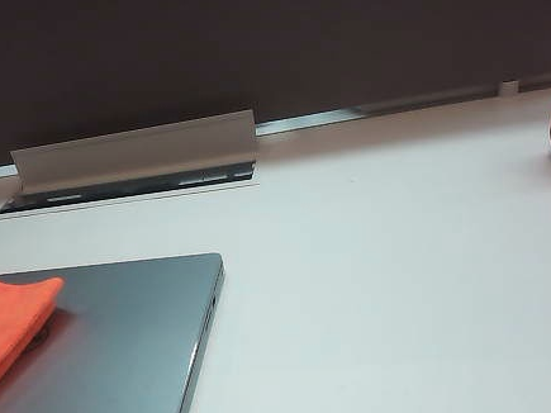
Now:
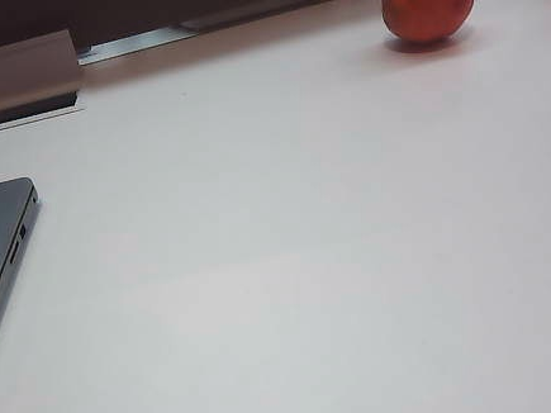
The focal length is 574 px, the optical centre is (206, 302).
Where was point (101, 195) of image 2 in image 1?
[276, 275]
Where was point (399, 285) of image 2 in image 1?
[537, 412]
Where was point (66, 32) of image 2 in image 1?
[249, 112]
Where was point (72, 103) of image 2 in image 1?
[250, 176]
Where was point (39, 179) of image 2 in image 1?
[223, 250]
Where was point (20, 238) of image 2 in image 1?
[212, 308]
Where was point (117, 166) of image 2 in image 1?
[289, 248]
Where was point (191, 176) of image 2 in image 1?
[356, 270]
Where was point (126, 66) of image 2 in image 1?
[296, 143]
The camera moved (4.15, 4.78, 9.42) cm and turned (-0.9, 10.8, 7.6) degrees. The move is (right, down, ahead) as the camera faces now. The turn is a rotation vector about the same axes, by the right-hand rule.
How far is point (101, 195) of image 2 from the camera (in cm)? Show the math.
Same point in image 1: (276, 275)
Lens distortion: small
Without the rotation = (276, 275) rotated by (0.9, -10.8, -7.6) degrees = (163, 264)
Shift in y = 264 - 195 = 69 px
Pixels from centre = 264 - 302 = -38 px
Depth = (focal length × move down - pixels from centre × move ahead) / shift = (574 × 4.78 - (-38) × 9.42) / 69 = (2743.72 - (-357.96)) / 69 = 3101.68 / 69 = 45.0 cm
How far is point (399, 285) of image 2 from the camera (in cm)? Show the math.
Same point in image 1: (537, 412)
Lens distortion: small
Without the rotation = (537, 412) rotated by (0.9, -10.8, -7.6) degrees = (415, 360)
Shift in y = 360 - 285 = 75 px
Pixels from centre = 360 - 302 = 58 px
Depth = (focal length × move down - pixels from centre × move ahead) / shift = (574 × 4.78 - 58 × 9.42) / 75 = (2743.72 - 546.36) / 75 = 2197.36 / 75 = 29.3 cm
